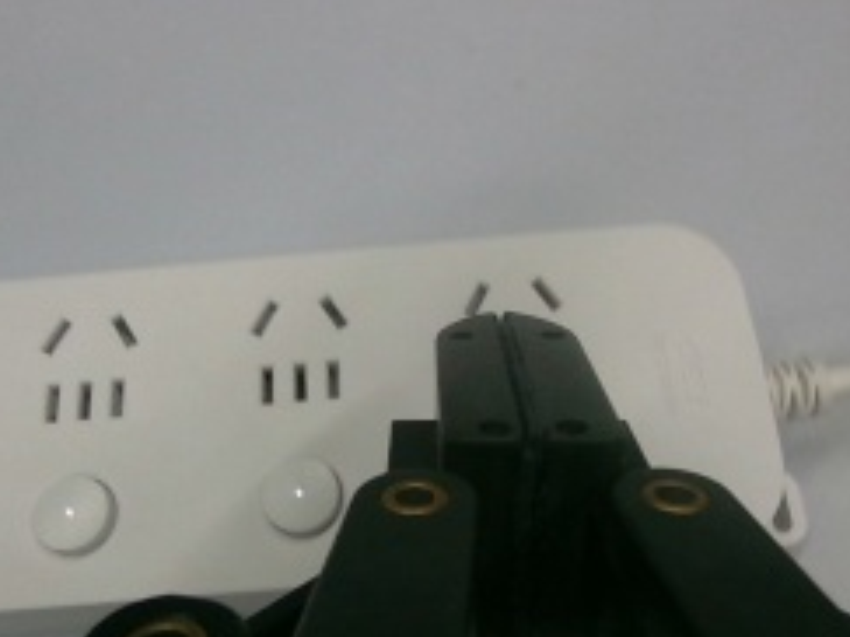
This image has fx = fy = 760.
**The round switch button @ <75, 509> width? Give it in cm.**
1.5 centimetres

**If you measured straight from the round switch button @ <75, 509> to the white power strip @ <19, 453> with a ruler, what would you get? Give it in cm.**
1.8 centimetres

